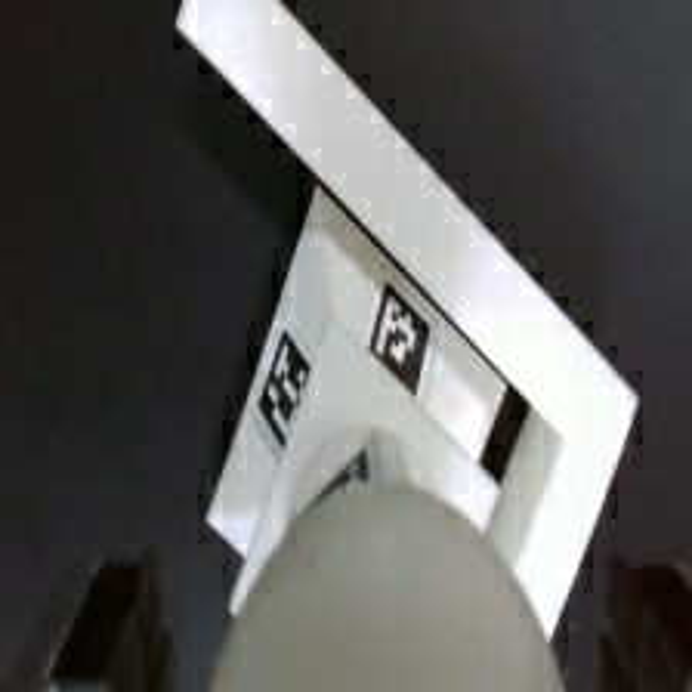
Question: Kindly provide the distance between the surface at (149, 366) and the surface at (350, 322). Give it in centimetres. Digits only.
Answer: 8

Question: Work out how far the surface at (350, 322) is from the camera's viewpoint. Give it in centimetres. Digits only.
Answer: 18

Question: Camera distance of the surface at (628, 440)? Give it in centimetres. Digits only.
Answer: 20

Question: The surface at (396, 566): less than 5 cm from camera?
Answer: no

Question: Compute the depth of the surface at (223, 131) in camera coordinates. Give it in centimetres. Digits only.
Answer: 19

